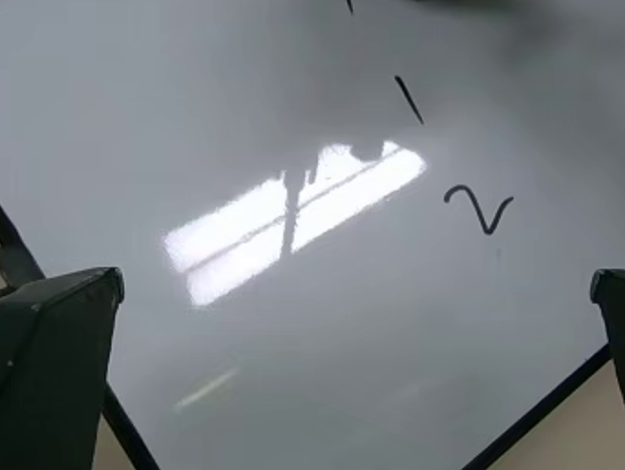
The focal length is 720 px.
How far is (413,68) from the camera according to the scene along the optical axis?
0.249 m

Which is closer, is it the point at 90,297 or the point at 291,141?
the point at 90,297

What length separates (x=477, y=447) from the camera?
21.7 centimetres

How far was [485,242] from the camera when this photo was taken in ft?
0.786

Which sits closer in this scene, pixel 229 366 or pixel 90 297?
pixel 90 297

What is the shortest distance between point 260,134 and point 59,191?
0.206 ft

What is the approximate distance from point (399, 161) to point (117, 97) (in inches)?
3.59

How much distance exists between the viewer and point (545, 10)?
0.273m

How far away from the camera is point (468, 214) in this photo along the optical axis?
0.789ft

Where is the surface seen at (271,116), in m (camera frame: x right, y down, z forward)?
(-0.013, -0.037, 0.227)

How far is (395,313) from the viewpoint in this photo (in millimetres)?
222

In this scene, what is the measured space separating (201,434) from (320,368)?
0.128ft

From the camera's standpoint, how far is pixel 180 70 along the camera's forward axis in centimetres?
22.0

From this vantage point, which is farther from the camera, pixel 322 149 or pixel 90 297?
pixel 322 149

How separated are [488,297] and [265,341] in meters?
0.076

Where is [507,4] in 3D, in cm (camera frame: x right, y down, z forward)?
(7.2, -8.6, 26.8)

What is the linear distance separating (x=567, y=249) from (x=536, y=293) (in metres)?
0.022

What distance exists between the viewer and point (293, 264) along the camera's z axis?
0.709 feet

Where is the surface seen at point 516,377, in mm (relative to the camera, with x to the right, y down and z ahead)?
(64, 45, 228)

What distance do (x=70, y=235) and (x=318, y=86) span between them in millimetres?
93

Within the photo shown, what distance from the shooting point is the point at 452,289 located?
0.757 feet
